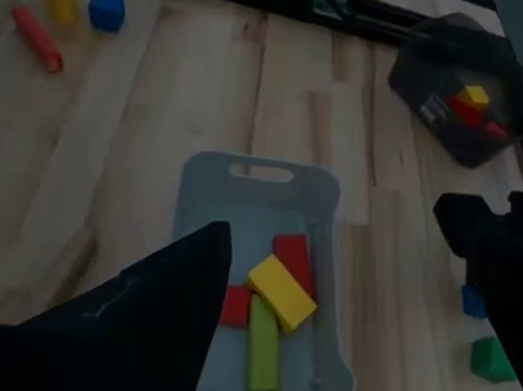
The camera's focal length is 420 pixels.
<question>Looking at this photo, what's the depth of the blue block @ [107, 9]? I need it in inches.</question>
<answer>Approximately 18.3 in</answer>
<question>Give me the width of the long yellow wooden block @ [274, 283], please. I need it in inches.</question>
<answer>Approximately 1.1 in</answer>
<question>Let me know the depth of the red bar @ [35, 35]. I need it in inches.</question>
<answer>Approximately 16.6 in</answer>
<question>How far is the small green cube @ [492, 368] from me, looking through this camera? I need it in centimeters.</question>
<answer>Approximately 38.5 cm</answer>
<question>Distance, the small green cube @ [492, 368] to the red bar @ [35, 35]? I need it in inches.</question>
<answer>Approximately 21.7 in</answer>
